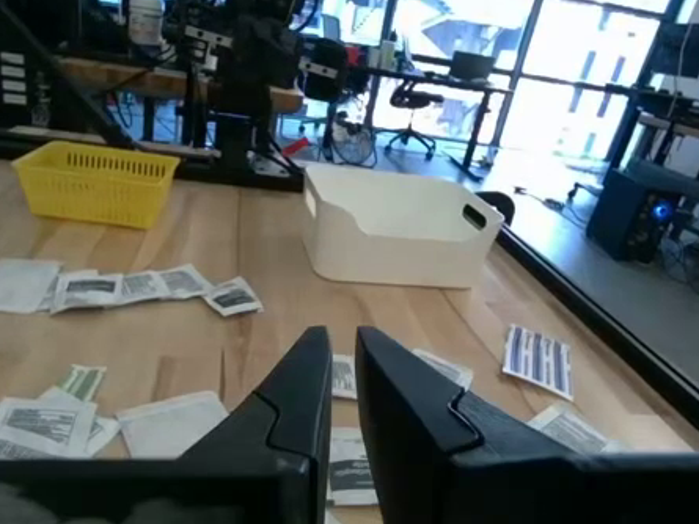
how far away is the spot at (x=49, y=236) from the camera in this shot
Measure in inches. 18.9 inches.
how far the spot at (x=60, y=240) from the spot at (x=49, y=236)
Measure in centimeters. 1.4 centimeters.
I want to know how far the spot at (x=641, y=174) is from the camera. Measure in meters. 3.398 meters.
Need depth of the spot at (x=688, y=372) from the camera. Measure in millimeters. 2294 millimeters.
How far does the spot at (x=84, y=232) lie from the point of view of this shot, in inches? 19.8 inches.
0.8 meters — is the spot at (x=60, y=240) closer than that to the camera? Yes.
